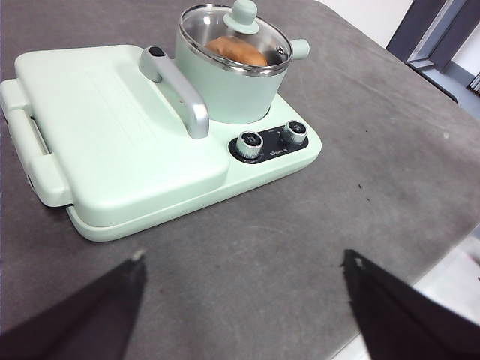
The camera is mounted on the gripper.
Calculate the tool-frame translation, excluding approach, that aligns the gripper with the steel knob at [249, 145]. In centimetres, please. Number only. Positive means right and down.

[0.4, 3.8]

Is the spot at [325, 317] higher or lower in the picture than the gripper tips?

lower

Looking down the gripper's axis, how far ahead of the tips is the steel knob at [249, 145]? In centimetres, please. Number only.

31.0

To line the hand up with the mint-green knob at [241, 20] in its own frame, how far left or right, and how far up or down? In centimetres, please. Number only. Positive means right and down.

[-0.7, -10.9]

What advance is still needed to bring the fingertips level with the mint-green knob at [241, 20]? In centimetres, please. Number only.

37.1

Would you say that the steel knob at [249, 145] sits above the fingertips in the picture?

yes

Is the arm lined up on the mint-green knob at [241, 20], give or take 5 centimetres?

no

